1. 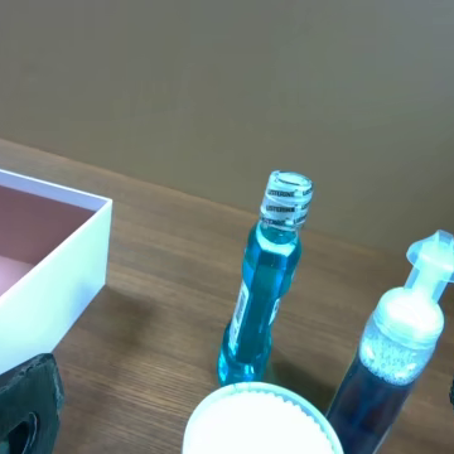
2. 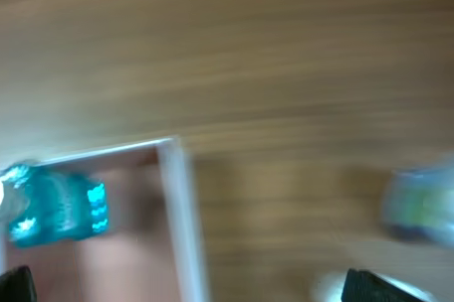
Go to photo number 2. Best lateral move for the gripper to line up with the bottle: left.
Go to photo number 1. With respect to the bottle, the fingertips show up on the left side of the frame.
